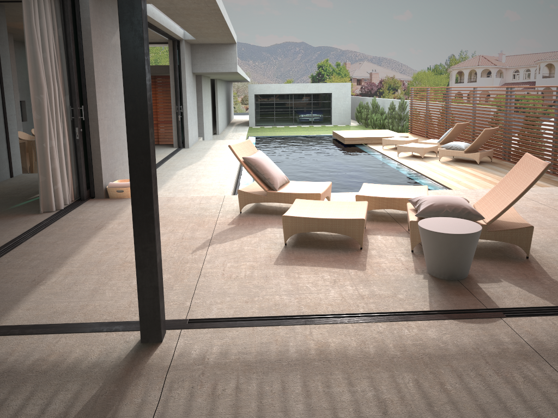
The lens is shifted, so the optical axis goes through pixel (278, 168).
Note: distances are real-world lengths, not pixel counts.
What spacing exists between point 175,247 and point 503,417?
3.15 metres

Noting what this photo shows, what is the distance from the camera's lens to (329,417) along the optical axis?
2.15 metres

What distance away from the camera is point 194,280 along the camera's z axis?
378cm

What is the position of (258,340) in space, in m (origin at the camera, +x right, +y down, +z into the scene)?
(-0.12, 1.01, 2.81)

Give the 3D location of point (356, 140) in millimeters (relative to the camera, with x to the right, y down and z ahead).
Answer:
(2409, -868, 14938)

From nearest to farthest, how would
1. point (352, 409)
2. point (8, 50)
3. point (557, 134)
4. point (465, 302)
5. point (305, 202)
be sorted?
1. point (352, 409)
2. point (465, 302)
3. point (305, 202)
4. point (8, 50)
5. point (557, 134)

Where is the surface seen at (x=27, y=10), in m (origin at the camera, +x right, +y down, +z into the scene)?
(-2.90, -1.83, 5.55)

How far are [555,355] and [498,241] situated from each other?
1.63 metres

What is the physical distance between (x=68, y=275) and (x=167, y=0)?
5.57 meters

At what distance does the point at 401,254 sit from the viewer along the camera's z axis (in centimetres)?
426

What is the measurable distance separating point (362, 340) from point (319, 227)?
174 cm

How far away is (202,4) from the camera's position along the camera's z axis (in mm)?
8548

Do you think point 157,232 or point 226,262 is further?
point 226,262

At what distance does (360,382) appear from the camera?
7.88ft

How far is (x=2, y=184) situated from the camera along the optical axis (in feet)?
25.4

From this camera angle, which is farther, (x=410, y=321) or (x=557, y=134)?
(x=557, y=134)

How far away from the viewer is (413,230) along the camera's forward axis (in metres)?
4.28

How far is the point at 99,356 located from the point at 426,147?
10.4 metres

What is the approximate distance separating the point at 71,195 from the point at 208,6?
14.0 feet

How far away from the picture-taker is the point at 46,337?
2.89 metres

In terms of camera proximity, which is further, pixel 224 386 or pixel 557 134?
pixel 557 134

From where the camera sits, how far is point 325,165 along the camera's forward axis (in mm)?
11152

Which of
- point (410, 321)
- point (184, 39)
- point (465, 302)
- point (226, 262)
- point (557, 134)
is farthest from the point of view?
point (184, 39)
